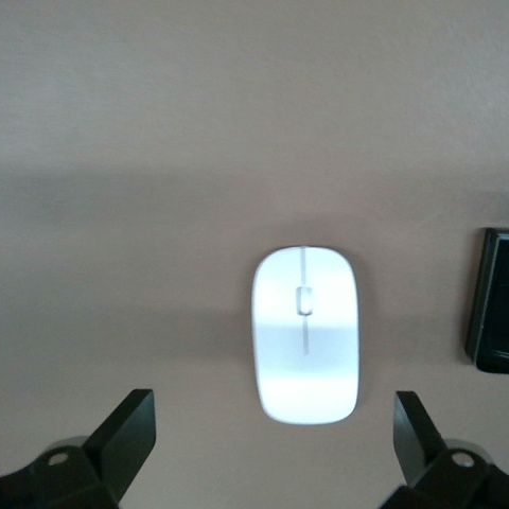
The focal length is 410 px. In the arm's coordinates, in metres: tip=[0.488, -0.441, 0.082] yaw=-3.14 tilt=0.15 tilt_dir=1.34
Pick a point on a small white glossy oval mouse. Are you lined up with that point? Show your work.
Small white glossy oval mouse: pixel (304, 334)
Spot straight below the gripper: (285, 345)
Gap right in the picture ≈ 0.011 m
Gap up in the picture ≈ 0.007 m
Picture right, in the arm's axes = (cos(yaw), sin(yaw)) = (cos(-3.14), sin(-3.14)) = (-1.000, -0.002)
Picture up, in the arm's axes = (-sin(yaw), cos(yaw)) = (0.002, -1.000)
Move = gap right × picture right + gap up × picture up = 0.011 × (-1.000, -0.002) + 0.007 × (0.002, -1.000) = (-0.011, -0.007) m
Goal = tip + move = (0.488, -0.441) + (-0.011, -0.007) = (0.477, -0.448) m
Length of the move = √((-0.011)² + (-0.007)²) = 0.013 m
Lined up (within 0.02 m)? 0.013 < 0.02, so yes
